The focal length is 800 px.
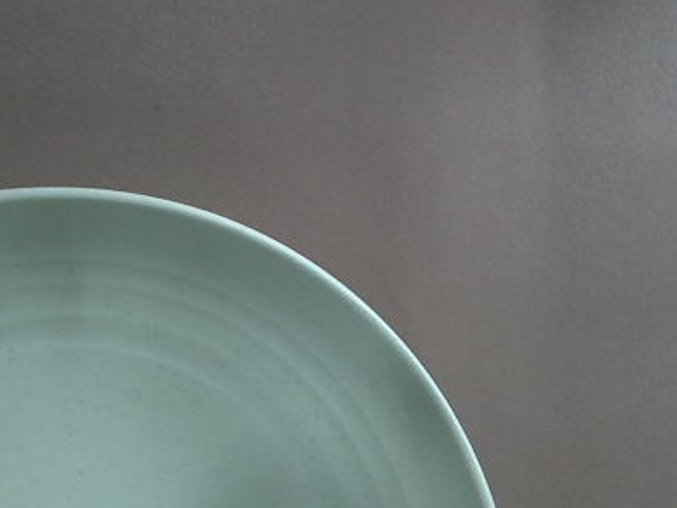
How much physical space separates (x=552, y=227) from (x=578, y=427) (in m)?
0.064

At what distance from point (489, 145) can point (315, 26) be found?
2.67 inches

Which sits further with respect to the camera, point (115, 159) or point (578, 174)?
point (578, 174)

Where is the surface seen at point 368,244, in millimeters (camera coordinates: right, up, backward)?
(9, 3, -253)

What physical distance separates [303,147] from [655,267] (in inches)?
4.80

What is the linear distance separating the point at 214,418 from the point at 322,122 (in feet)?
0.316

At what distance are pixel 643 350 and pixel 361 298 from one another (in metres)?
0.094

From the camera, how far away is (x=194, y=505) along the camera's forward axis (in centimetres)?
23.0

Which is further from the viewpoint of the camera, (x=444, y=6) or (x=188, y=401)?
(x=444, y=6)

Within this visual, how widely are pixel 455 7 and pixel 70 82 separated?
0.413ft

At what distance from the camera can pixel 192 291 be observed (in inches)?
8.86

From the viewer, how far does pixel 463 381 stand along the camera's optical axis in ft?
0.839

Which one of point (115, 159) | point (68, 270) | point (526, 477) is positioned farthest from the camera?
point (526, 477)

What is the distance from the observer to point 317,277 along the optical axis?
0.734ft

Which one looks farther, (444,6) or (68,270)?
(444,6)

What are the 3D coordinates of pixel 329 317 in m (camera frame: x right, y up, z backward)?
(-0.003, -0.018, -0.228)

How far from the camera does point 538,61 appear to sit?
269 millimetres

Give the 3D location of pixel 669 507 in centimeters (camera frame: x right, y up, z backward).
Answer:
(10.4, -8.0, -26.8)

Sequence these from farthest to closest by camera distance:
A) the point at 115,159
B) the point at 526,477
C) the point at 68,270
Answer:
1. the point at 526,477
2. the point at 115,159
3. the point at 68,270

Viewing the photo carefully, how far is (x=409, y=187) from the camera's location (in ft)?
0.843

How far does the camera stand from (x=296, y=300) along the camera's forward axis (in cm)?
22.7

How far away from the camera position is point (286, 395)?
0.764 ft

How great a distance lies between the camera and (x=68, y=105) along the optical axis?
0.775 ft
